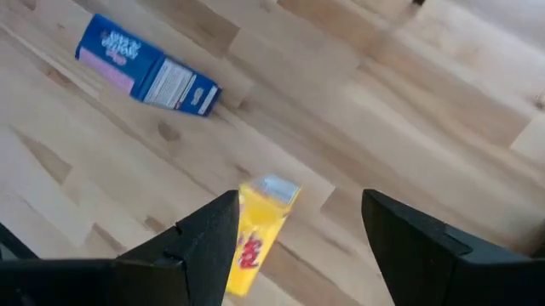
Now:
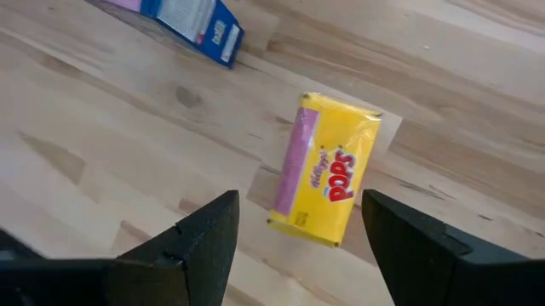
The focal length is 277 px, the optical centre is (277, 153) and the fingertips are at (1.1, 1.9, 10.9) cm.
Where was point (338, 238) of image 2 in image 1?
[243, 293]
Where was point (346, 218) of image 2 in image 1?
[250, 280]
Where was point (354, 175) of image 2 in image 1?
[260, 253]
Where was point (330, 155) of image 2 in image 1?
[246, 237]
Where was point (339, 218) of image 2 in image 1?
[245, 280]
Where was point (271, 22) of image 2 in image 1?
[246, 85]
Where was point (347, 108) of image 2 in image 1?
[265, 203]
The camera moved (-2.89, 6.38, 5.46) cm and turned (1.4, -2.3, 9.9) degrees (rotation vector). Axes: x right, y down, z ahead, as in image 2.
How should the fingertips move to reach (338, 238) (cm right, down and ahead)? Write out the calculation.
Match in image 1: (243, 293)
Lens distortion: small
Corrected for the turn = (243, 293) rotated by (-1.4, 2.3, -9.9) degrees = (279, 304)
Parallax in y = 304 - 238 = 66 px
Pixels from centre = 304 - 153 = 151 px
Depth = (focal length * move down - pixels from centre * move ahead) / parallax = (277 * 6.38 - 151 * 5.46) / 66 = (1767.26 - 824.46) / 66 = 942.8 / 66 = 14.3 cm
Right of the camera = (x - centre x) * depth / focal length = (338 - 277) * 14.3 / 277 = 3.1 cm
Down from the camera = (y - centre y) * depth / focal length = (238 - 153) * 14.3 / 277 = 4.4 cm
From the fingertips = (right, down, depth) - fingertips = (3.1, 4.4, 14.3) - (1.1, 1.9, 10.9) = (2.0, 2.5, 3.4) cm
Would closing now pinch that exact spot? no
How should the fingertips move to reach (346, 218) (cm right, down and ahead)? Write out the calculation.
Match in image 1: (250, 280)
Lens distortion: small
Corrected for the turn = (250, 280) rotated by (-1.4, 2.3, -9.9) degrees = (284, 290)
Parallax in y = 290 - 218 = 72 px
Pixels from centre = 290 - 153 = 137 px
Depth = (focal length * move down - pixels from centre * move ahead) / parallax = (277 * 6.38 - 137 * 5.46) / 72 = (1767.26 - 748.02) / 72 = 1019.24 / 72 = 14.2 cm
Right of the camera = (x - centre x) * depth / focal length = (346 - 277) * 14.2 / 277 = 3.5 cm
Down from the camera = (y - centre y) * depth / focal length = (218 - 153) * 14.2 / 277 = 3.3 cm
From the fingertips = (right, down, depth) - fingertips = (3.5, 3.3, 14.2) - (1.1, 1.9, 10.9) = (2.4, 1.4, 3.3) cm
Would closing now pinch that exact spot? no
